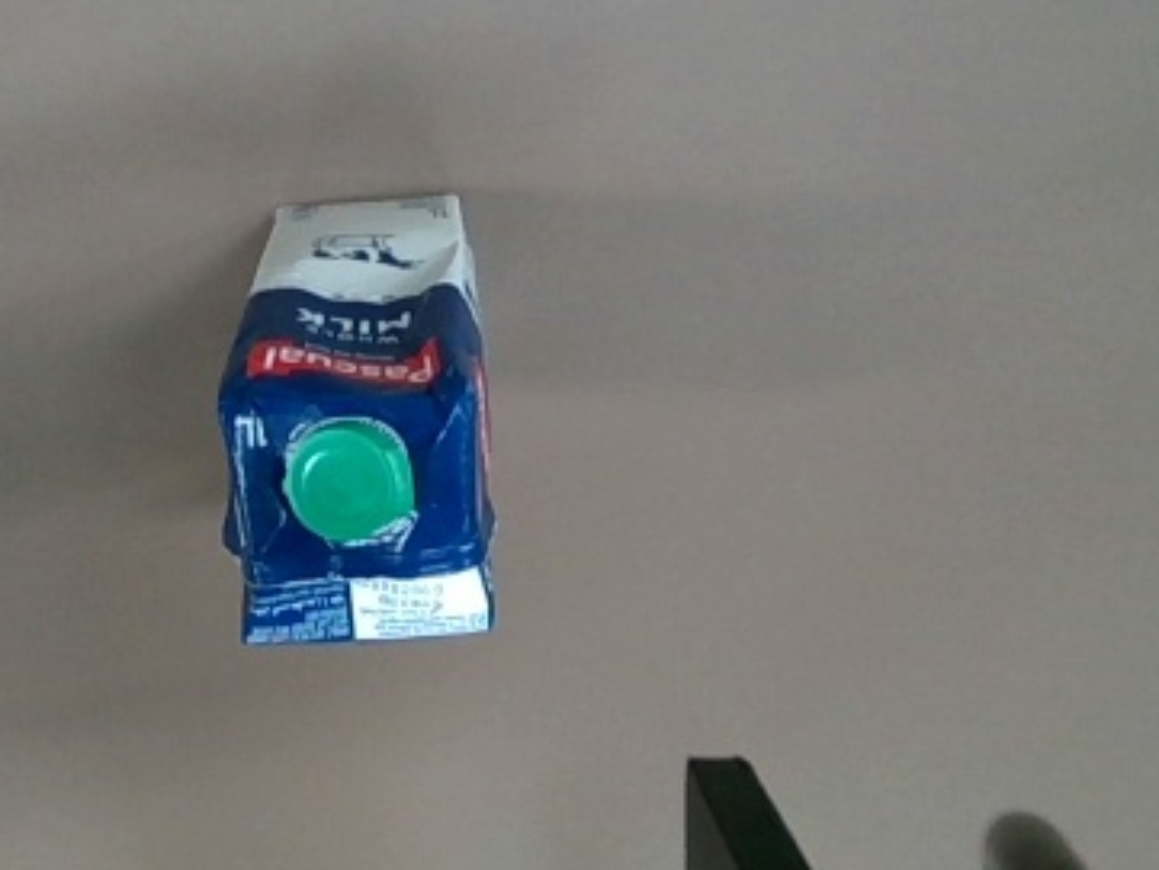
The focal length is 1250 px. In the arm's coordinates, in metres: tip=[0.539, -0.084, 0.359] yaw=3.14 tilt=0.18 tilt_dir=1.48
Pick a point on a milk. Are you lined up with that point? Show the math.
Milk: at (357, 470)
Going straight down, the gripper lands at: (372, 285)
Error right in the picture ≈ -0.002 m
Error up in the picture ≈ -0.023 m
Picture right, in the arm's axes = (cos(yaw), sin(yaw)) = (cos(3.14), sin(3.14)) = (-1.000, 0.002)
Picture up, in the arm's axes = (-sin(yaw), cos(yaw)) = (-0.002, -1.000)
Move = error right * picture right + error up * picture up = -0.002 * (-1.000, 0.002) + (-0.023) * (-0.002, -1.000) = (0.002, 0.023) m
Goal = tip + move = (0.539, -0.084) + (0.002, 0.023) = (0.541, -0.061) m
Length of the move = sqrt(0.002^2 + 0.023^2) = 0.023 m
Lined up (within 0.02 m)? 0.023 >= 0.02, so no
